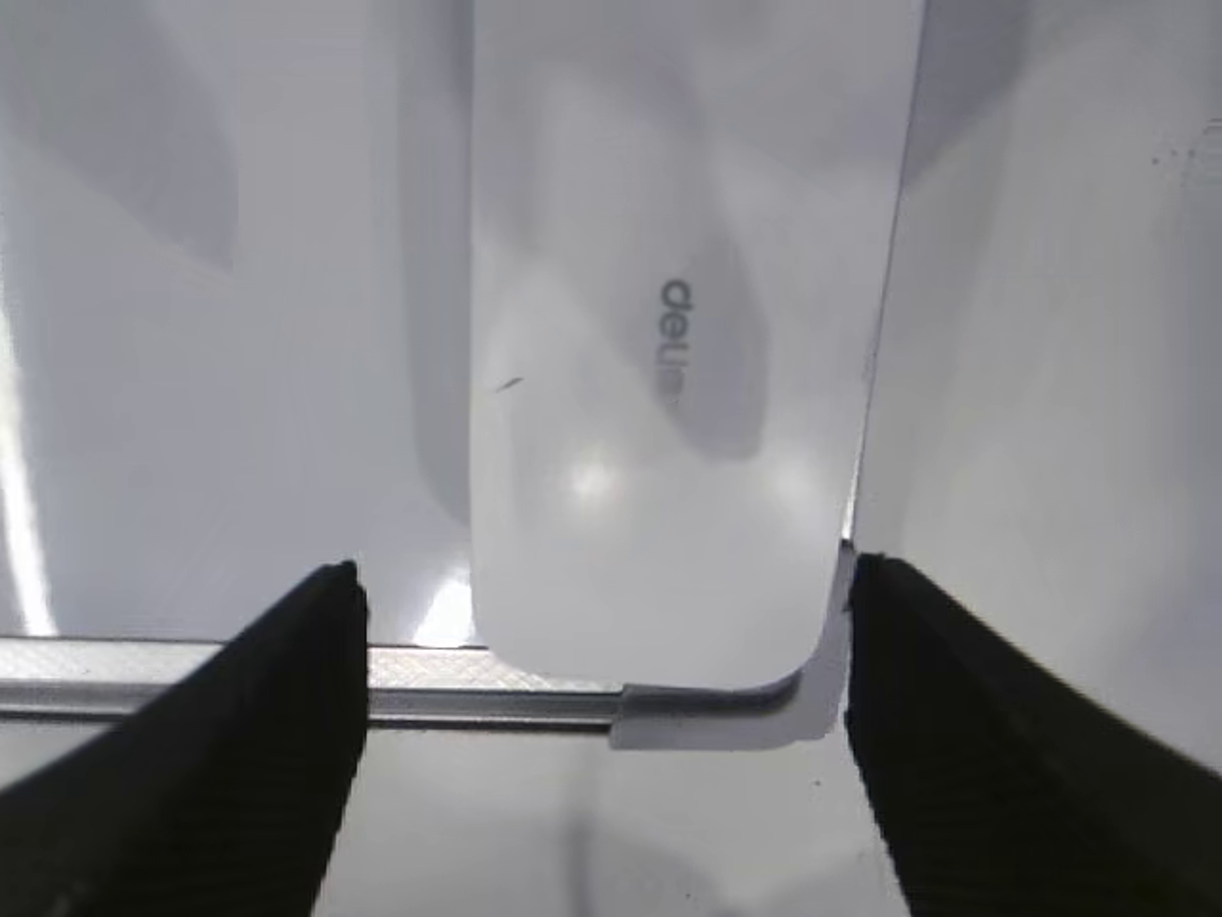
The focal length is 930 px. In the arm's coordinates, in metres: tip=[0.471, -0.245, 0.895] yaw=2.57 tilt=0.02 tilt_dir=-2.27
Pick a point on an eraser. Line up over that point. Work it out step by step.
Eraser: at (676, 344)
Spot straight below the gripper: (601, 480)
Offset right in the picture ≈ 0.012 m
Offset up in the picture ≈ 0.024 m
Picture right, in the arm's axes = (cos(yaw), sin(yaw)) = (cos(2.57), sin(2.57)) = (-0.841, 0.541)
Picture up, in the arm's axes = (-sin(yaw), cos(yaw)) = (-0.541, -0.841)
Move = offset right · picture right + offset up · picture up = 0.012 · (-0.841, 0.541) + 0.024 · (-0.541, -0.841) = (-0.023, -0.014) m
Target = tip + move = (0.471, -0.245) + (-0.023, -0.014) = (0.448, -0.259) m
Distance to move = √((-0.023)² + (-0.014)²) = 0.027 m
Lined up already (within 0.02 m)? 0.027 ≥ 0.02, so no
